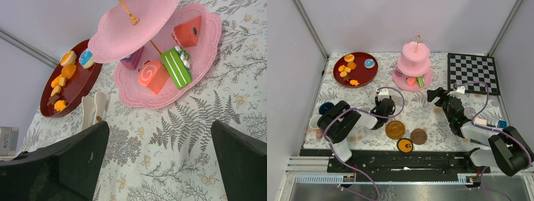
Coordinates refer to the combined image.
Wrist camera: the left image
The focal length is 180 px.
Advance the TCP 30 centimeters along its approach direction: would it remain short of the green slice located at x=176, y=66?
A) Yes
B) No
B
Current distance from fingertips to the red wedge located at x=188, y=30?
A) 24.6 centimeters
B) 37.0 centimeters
A
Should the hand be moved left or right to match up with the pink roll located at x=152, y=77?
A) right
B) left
B
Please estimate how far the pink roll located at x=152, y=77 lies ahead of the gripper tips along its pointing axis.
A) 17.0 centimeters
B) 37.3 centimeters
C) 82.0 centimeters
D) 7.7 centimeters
A
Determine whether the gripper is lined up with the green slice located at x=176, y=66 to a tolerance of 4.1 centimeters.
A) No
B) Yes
A
